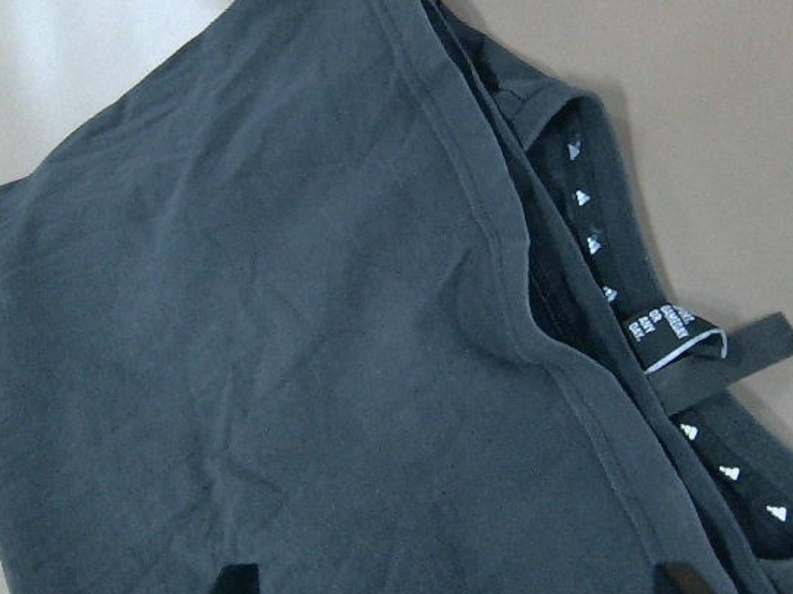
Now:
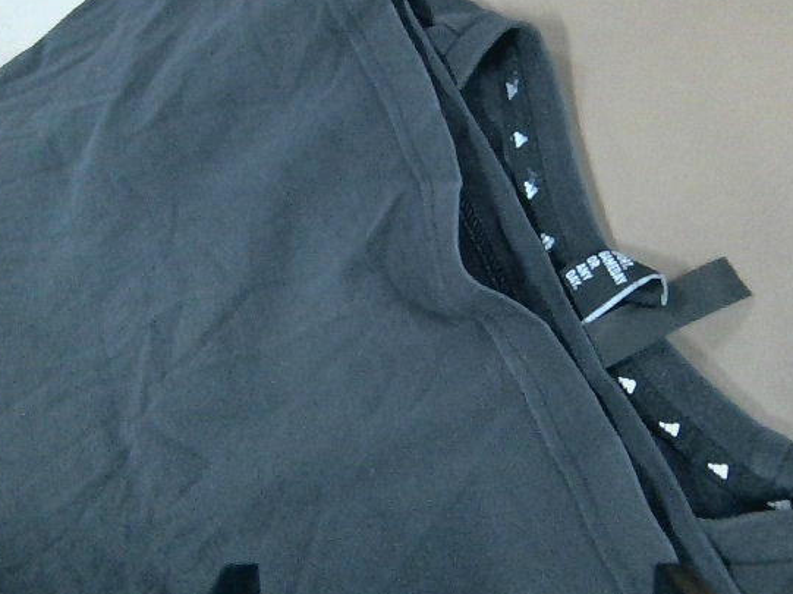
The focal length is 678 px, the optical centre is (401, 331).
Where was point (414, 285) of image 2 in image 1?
[483, 334]
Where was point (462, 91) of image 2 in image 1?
[528, 153]
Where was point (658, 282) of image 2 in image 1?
[718, 336]
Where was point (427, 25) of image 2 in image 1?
[494, 91]
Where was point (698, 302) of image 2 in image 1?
[756, 355]
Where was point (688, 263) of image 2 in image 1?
[745, 316]
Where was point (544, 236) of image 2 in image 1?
[607, 289]
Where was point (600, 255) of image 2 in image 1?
[661, 310]
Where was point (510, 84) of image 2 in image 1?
[572, 145]
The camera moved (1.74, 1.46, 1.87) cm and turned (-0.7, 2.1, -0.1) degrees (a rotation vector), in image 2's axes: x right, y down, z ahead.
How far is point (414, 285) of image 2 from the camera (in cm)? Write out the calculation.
Same point in image 1: (483, 334)
Lens distortion: small
With the camera's turn undone = (483, 334) rotated by (0.7, -2.1, 0.1) degrees = (458, 326)
Parallax in x = 458 - 414 = 44 px
Pixels from centre = 458 - 401 = 57 px
Depth = (focal length · move right - pixels from centre · move ahead) / parallax = (678 · 1.74 - 57 · 1.87) / 44 = (1179.72 - 106.59) / 44 = 1073.13 / 44 = 24.4 cm
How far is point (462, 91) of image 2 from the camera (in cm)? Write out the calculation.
Same point in image 1: (528, 153)
Lens distortion: small
With the camera's turn undone = (528, 153) rotated by (0.7, -2.1, 0.1) degrees = (503, 145)
Parallax in y = 145 - 91 = 54 px
Pixels from centre = 145 - 331 = -186 px
Depth = (focal length · move down - pixels from centre · move ahead) / parallax = (678 · 1.46 - (-186) · 1.87) / 54 = (989.88 - (-347.82)) / 54 = 1337.7 / 54 = 24.8 cm
